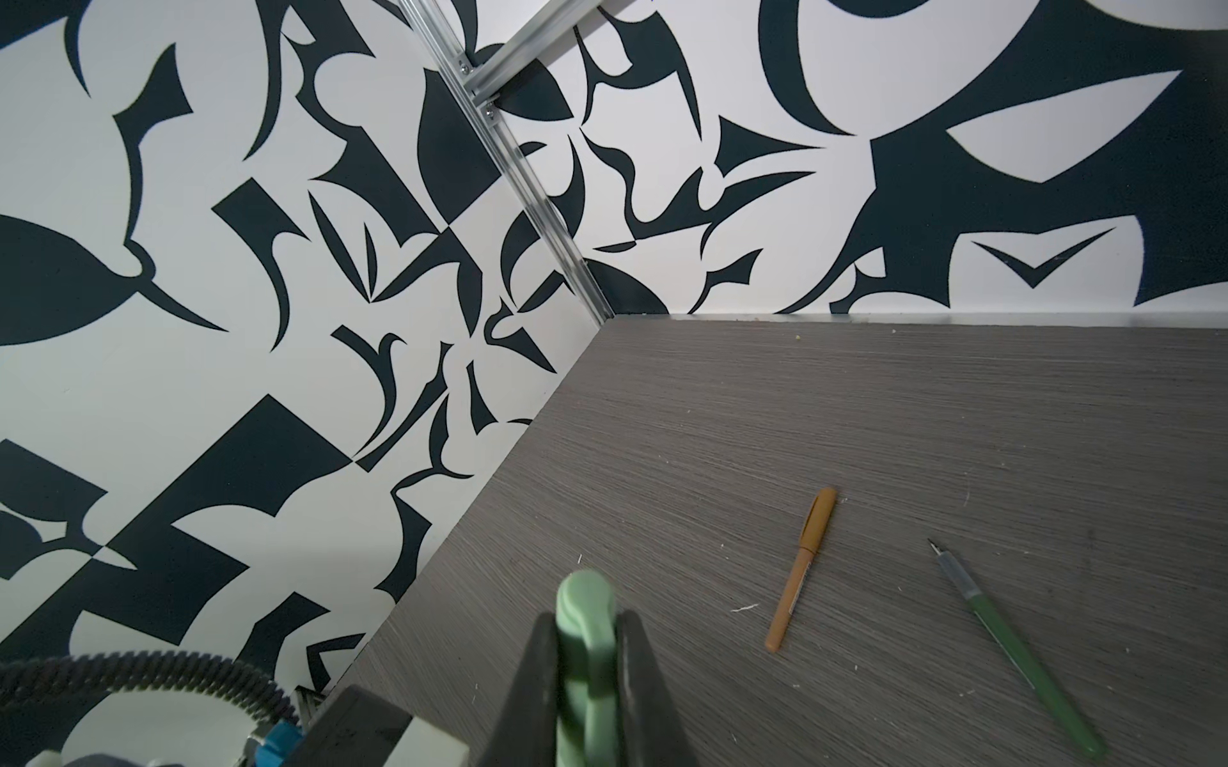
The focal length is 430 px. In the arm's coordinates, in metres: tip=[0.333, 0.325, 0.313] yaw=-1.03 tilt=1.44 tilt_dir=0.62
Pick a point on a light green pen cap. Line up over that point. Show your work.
Light green pen cap: pixel (583, 596)
Where the gripper would land: (581, 633)
Gap right in the picture: about 0.008 m
Gap up in the picture: about -0.001 m
Picture right, in the arm's axes = (cos(yaw), sin(yaw)) = (cos(-1.03), sin(-1.03)) = (0.515, -0.857)
Picture up, in the arm's axes = (-sin(yaw), cos(yaw)) = (0.857, 0.515)
Move = gap right * picture right + gap up * picture up = 0.008 * (0.515, -0.857) + (-0.001) * (0.857, 0.515) = (0.003, -0.007) m
Goal = tip + move = (0.333, 0.325) + (0.003, -0.007) = (0.336, 0.318) m
Length of the move = sqrt(0.003^2 + (-0.007)^2) = 0.008 m
Lined up already (within 0.02 m)? 0.008 < 0.02, so yes
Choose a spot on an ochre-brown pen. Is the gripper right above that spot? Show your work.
Ochre-brown pen: pixel (801, 570)
Where the gripper would land: (581, 633)
Gap right in the picture: about 0.038 m
Gap up in the picture: about 0.155 m
Picture right, in the arm's axes = (cos(yaw), sin(yaw)) = (cos(-1.03), sin(-1.03)) = (0.515, -0.857)
Picture up, in the arm's axes = (-sin(yaw), cos(yaw)) = (0.857, 0.515)
Move = gap right * picture right + gap up * picture up = 0.038 * (0.515, -0.857) + 0.155 * (0.857, 0.515) = (0.152, 0.047) m
Goal = tip + move = (0.333, 0.325) + (0.152, 0.047) = (0.485, 0.372) m
Length of the move = sqrt(0.152^2 + 0.047^2) = 0.159 m
Lined up (within 0.02 m)? 0.159 >= 0.02, so no
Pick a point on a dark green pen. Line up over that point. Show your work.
Dark green pen: pixel (1008, 637)
Where the gripper would land: (581, 633)
Gap right in the picture: about 0.136 m
Gap up in the picture: about 0.082 m
Picture right, in the arm's axes = (cos(yaw), sin(yaw)) = (cos(-1.03), sin(-1.03)) = (0.515, -0.857)
Picture up, in the arm's axes = (-sin(yaw), cos(yaw)) = (0.857, 0.515)
Move = gap right * picture right + gap up * picture up = 0.136 * (0.515, -0.857) + 0.082 * (0.857, 0.515) = (0.140, -0.074) m
Goal = tip + move = (0.333, 0.325) + (0.140, -0.074) = (0.473, 0.251) m
Length of the move = sqrt(0.140^2 + (-0.074)^2) = 0.158 m
Lined up already (within 0.02 m)? 0.158 >= 0.02, so no
